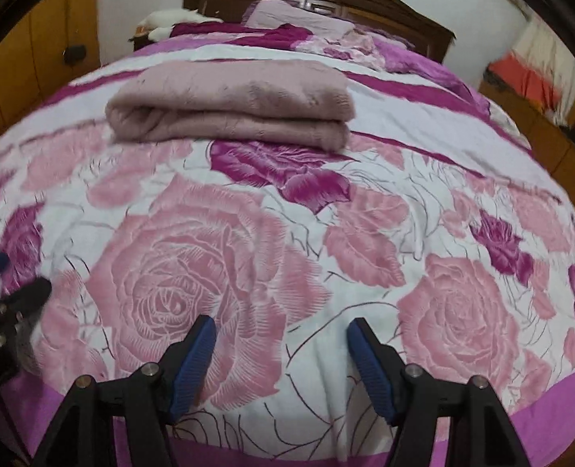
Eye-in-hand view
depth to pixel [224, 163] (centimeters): 17.0
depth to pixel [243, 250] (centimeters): 12.4
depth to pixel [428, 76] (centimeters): 52.4
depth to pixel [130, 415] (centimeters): 4.4
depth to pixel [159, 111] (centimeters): 17.6
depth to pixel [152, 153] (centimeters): 16.6
